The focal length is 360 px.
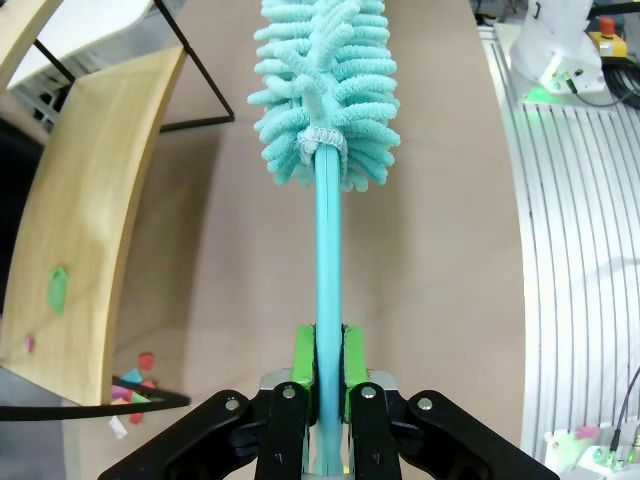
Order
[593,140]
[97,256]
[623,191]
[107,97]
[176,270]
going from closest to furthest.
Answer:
[97,256]
[107,97]
[176,270]
[623,191]
[593,140]

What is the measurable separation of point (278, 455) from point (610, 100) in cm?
85.4

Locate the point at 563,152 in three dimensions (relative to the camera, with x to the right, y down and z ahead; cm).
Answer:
(43.5, -17.1, 54.8)

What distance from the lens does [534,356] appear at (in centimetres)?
46.7

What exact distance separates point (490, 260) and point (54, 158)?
538 millimetres

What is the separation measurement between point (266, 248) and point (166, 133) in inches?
11.01

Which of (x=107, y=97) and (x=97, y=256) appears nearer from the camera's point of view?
(x=97, y=256)

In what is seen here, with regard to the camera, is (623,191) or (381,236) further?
(623,191)

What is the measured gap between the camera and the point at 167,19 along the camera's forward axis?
0.314m

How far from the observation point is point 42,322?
28.5 centimetres

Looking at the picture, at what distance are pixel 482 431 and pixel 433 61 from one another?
531 mm

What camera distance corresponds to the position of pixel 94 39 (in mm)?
719

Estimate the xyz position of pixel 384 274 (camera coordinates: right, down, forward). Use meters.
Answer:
(0.067, 0.032, 0.405)

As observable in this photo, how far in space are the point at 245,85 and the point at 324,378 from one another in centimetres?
52.2

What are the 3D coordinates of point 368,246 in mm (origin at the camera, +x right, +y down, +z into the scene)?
(50, 0, 418)

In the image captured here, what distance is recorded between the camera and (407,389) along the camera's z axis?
1.190ft

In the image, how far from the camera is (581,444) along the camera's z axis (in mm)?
393

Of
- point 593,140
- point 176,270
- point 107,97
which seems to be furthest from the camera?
point 593,140

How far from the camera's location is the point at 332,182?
13.2 centimetres

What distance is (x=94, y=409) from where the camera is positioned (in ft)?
0.792

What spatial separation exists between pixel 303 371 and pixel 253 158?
1.347 feet

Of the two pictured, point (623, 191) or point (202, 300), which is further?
point (623, 191)

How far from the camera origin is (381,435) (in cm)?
8.5
